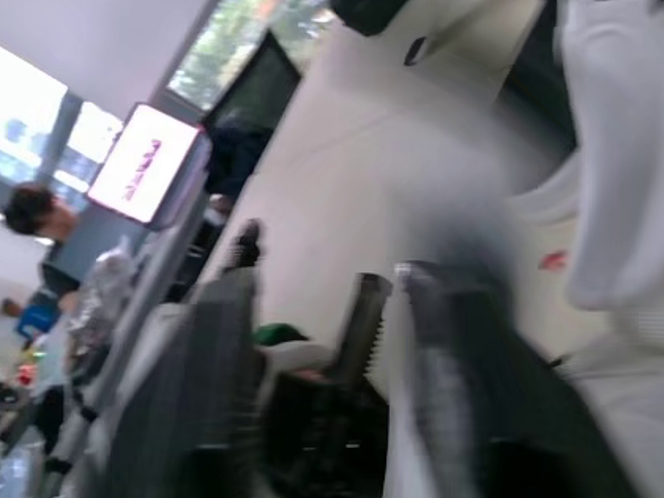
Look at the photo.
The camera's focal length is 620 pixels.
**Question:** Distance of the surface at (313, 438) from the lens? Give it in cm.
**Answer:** 21.7 cm

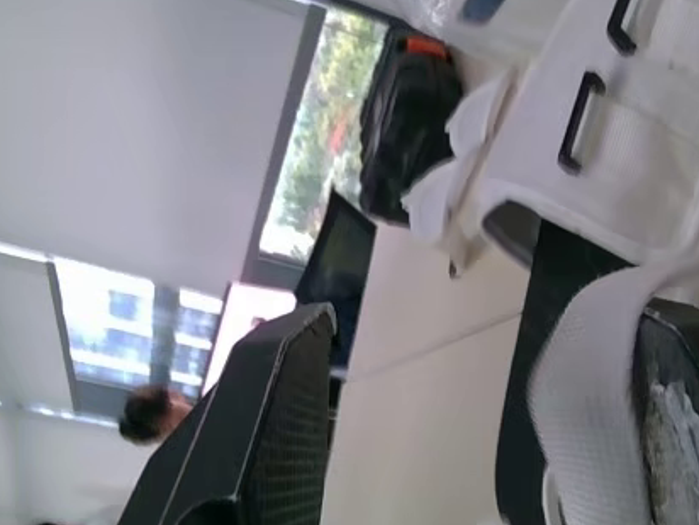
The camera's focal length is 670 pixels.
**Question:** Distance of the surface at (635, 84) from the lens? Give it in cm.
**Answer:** 20.8 cm

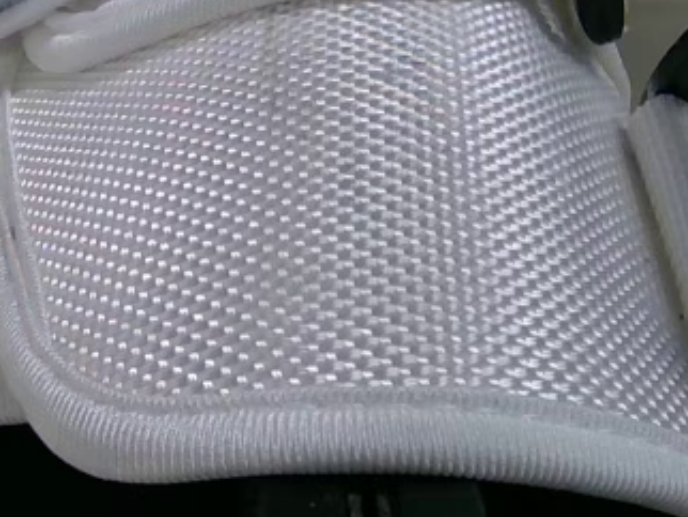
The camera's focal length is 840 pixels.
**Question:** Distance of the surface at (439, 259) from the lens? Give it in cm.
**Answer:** 7.4 cm

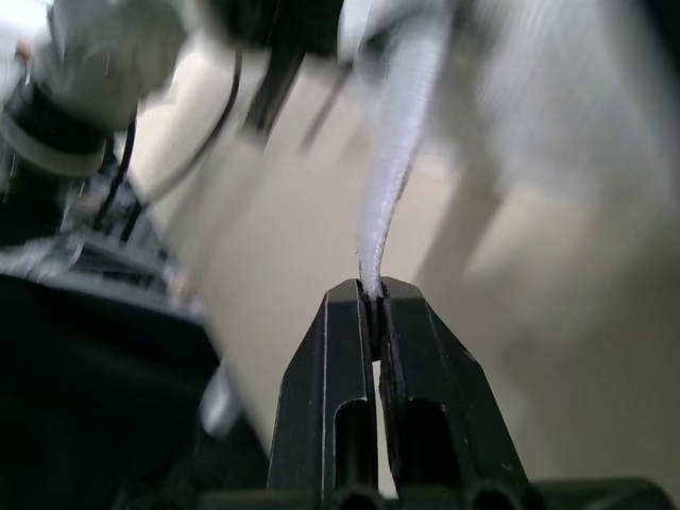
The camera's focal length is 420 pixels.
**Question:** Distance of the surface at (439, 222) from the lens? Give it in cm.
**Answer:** 13.7 cm

